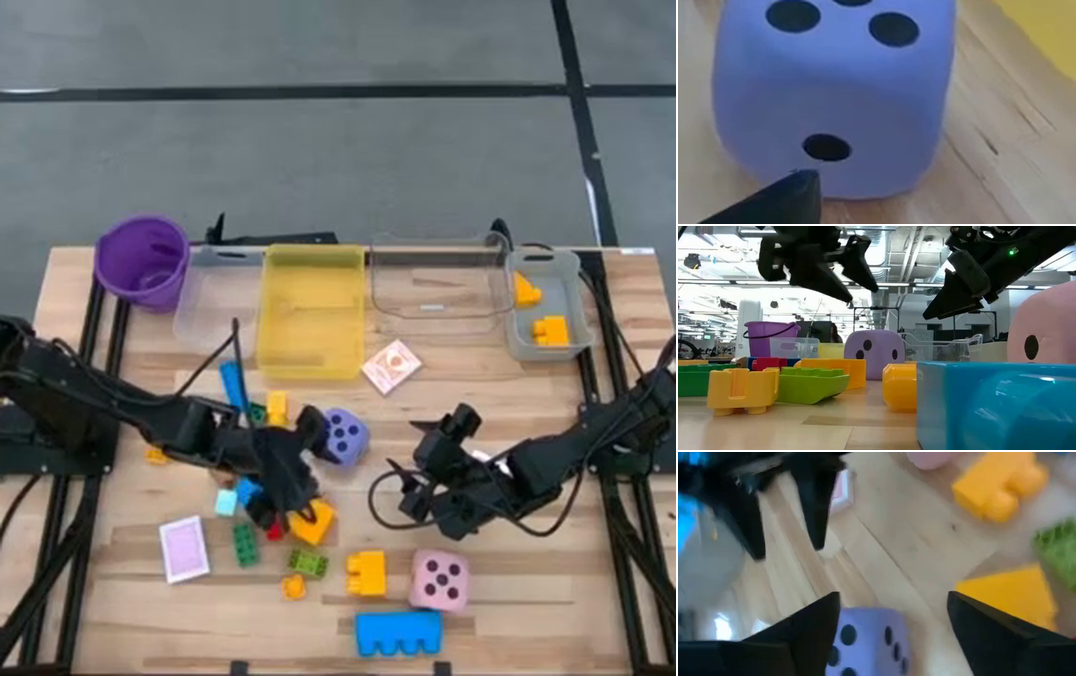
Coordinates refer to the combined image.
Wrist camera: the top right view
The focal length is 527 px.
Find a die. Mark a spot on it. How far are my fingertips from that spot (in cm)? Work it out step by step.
Where the fingertips would meet: pixel (978, 192), depth ≈ 10.9 cm
Die: pixel (831, 68), depth ≈ 16.0 cm
Ahead = object depth - fingertip depth = 16.0 - 10.9 = 5.1 cm
Right of the fingertips ≈ -4.0 cm
Down from the fingertips ≈ -2.9 cm
Straight-line distance = sqrt(ahead^2 + right^2 + down^2) = sqrt(5.1^2 + (-4.0)^2 + (-2.9)^2) = 7.1 cm
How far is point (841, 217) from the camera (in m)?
0.213
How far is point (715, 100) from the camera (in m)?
0.175
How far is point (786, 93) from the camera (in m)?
0.164
